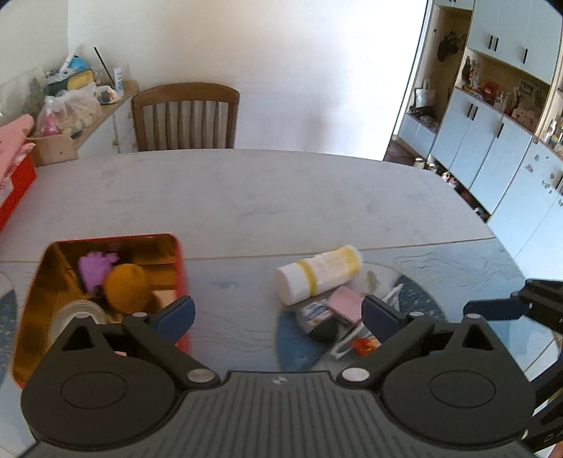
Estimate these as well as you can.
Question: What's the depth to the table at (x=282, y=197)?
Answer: approx. 446mm

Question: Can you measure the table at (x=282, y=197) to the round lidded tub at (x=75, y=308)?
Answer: approx. 353mm

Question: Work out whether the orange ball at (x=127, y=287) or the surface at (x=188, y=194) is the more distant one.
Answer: the surface at (x=188, y=194)

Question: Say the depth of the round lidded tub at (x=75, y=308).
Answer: approx. 214mm

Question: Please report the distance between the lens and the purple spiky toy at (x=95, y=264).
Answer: approx. 234mm

